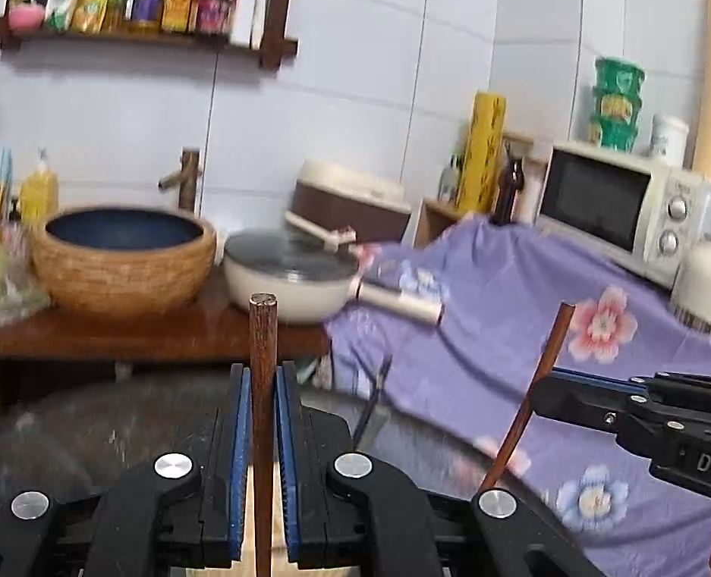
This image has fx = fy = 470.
Question: I wonder if the point at column 362, row 7 is further away from the camera than the upright chopstick at column 263, row 428. Answer yes or no.
Answer: yes

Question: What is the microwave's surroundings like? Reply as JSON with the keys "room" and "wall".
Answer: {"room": "kitchen", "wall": "white tiles"}

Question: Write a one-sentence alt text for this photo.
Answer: Black robot grippers hold thin brown sticks in a kitchen with a tiled wall, a lidded pan and a microwave.

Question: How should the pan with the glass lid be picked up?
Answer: By its long handle, keeping it level.

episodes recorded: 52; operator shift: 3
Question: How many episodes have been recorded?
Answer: 52 episodes

Question: Distance from the point at column 533, row 437 to the upright chopstick at column 263, row 428? No need to be exact. Spell it out.
Answer: eighty-six centimetres

